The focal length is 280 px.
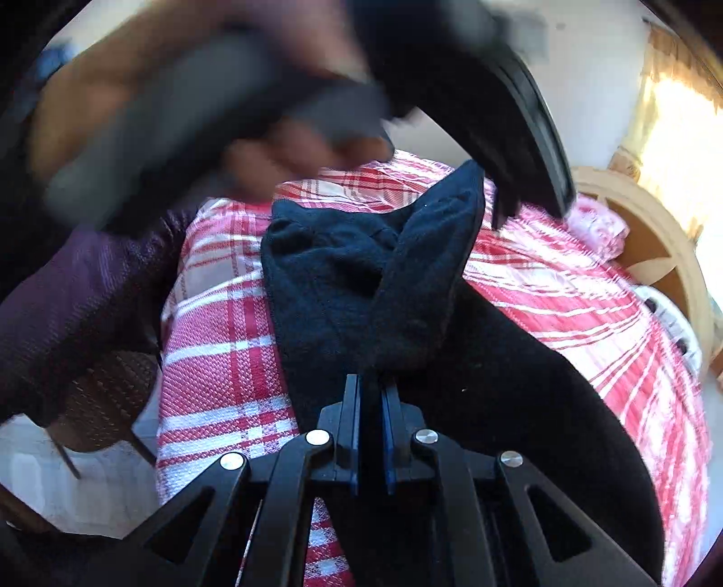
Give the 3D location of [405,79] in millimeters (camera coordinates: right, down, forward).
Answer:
(14, -78, 68)

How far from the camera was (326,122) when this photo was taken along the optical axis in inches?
3.17

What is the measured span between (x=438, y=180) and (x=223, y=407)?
73.4 cm

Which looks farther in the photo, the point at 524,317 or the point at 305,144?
the point at 524,317

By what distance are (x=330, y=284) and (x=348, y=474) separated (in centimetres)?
13.0

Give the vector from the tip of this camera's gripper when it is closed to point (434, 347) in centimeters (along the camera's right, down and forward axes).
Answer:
(3.4, -1.8, 0.3)

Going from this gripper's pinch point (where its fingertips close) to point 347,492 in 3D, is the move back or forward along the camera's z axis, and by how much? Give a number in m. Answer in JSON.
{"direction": "back", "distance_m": 0.064}

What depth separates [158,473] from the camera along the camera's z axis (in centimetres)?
8.3

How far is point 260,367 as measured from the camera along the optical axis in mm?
138

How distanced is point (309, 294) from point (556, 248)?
785 millimetres

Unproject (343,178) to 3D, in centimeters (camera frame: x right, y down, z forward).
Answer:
(-3.0, -18.9, 36.5)

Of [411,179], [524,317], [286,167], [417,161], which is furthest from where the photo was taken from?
[417,161]

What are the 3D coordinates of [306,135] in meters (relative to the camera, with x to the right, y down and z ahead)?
(-0.020, -0.060, 0.080)

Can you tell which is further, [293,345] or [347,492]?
[293,345]

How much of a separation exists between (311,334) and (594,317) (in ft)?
1.61

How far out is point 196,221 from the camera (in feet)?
0.74

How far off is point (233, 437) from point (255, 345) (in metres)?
0.06

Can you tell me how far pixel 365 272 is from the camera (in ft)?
0.60

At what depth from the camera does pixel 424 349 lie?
12.8 cm

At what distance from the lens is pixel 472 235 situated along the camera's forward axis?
0.15 metres

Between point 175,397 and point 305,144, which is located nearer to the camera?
point 305,144

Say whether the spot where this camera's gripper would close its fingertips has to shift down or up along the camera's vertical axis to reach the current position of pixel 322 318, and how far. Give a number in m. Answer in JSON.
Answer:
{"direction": "up", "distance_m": 0.032}

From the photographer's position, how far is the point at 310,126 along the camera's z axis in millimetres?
78

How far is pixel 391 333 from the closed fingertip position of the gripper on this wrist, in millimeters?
28

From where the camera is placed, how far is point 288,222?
225mm

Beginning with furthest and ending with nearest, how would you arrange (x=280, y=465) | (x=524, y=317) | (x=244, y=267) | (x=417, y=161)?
1. (x=417, y=161)
2. (x=524, y=317)
3. (x=244, y=267)
4. (x=280, y=465)
